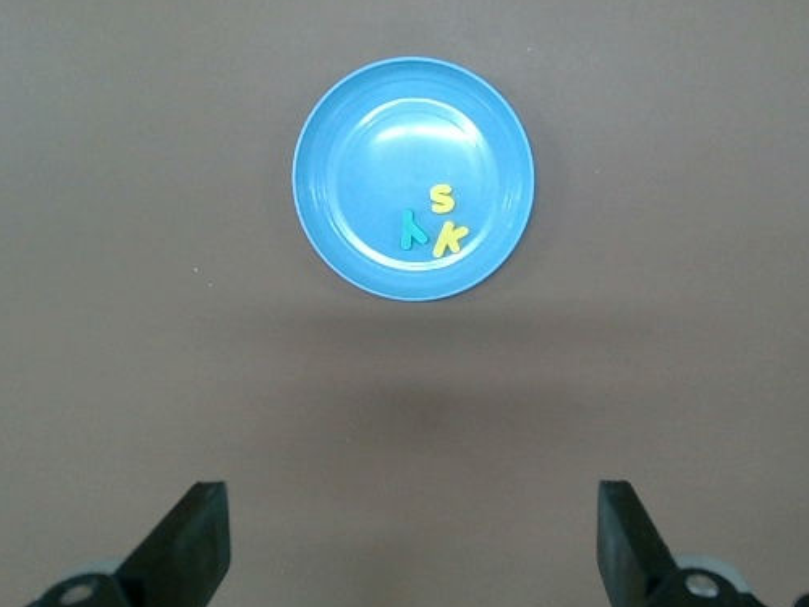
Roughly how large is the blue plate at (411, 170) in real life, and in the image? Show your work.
Physical size ≈ 19.8 cm
Opposite edges: (413, 57), (413, 300)
Apparent size = 300 - 57 = 243 px
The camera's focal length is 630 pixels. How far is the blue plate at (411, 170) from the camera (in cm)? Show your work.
Depth = focal length * physical size / apparent size = 630 * 19.8 / 243 = 51.3 cm
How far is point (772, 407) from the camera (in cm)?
55.3
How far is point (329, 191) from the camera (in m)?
0.526
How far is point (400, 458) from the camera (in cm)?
56.6
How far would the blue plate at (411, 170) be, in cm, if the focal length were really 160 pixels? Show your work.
Depth = focal length * physical size / apparent size = 160 * 19.8 / 243 = 13.0 cm
